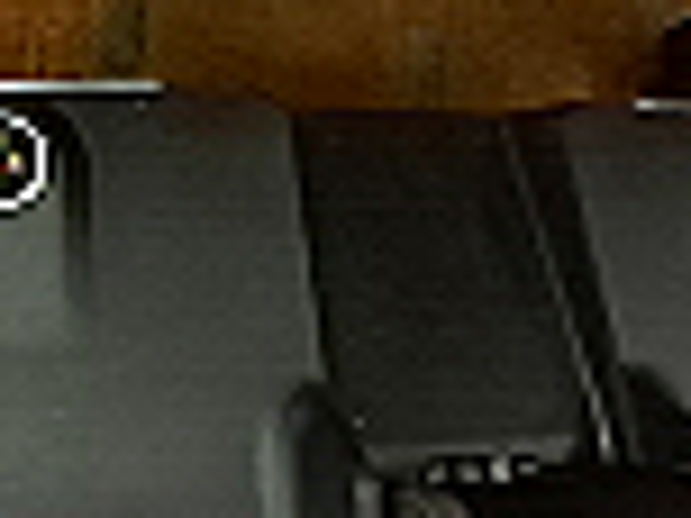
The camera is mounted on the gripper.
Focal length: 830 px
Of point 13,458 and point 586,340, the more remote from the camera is point 586,340.
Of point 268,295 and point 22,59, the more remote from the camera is point 22,59.
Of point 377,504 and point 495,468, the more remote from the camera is point 495,468.
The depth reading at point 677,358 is 54.5 cm.
